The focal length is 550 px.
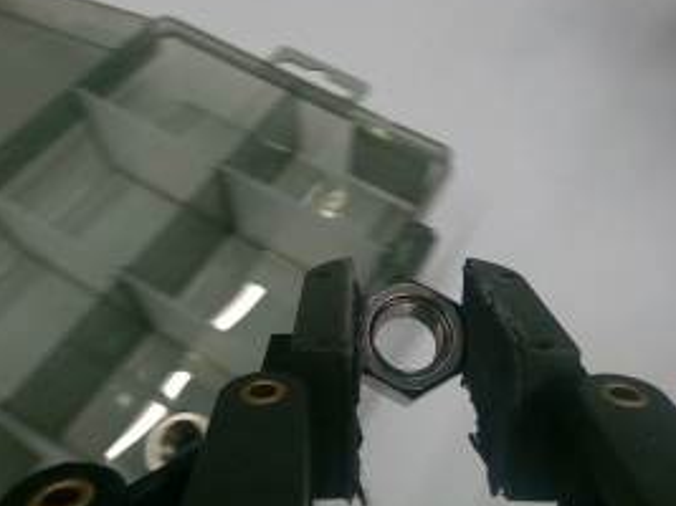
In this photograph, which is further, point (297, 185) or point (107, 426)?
point (297, 185)

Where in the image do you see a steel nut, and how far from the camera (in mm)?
(408,342), 201 mm

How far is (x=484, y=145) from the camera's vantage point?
0.254m

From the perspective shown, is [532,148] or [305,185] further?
[532,148]

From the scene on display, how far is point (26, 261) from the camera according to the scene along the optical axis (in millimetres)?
210

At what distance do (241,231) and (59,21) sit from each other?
0.146 m

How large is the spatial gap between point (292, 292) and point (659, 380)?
0.466 feet

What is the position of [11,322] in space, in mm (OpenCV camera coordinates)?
(-115, 25, 198)

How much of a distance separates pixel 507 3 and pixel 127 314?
0.264 m

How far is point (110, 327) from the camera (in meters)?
0.171

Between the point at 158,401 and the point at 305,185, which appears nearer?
the point at 158,401

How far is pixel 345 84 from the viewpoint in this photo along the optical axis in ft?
0.721

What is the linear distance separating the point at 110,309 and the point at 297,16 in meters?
0.196

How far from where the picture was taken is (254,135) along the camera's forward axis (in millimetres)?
195

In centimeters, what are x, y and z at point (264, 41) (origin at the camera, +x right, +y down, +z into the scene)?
(-3.7, -10.7, 28.3)

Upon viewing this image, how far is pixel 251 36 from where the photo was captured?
28.4 cm

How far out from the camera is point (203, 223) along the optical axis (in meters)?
0.194

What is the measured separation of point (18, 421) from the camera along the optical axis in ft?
0.496
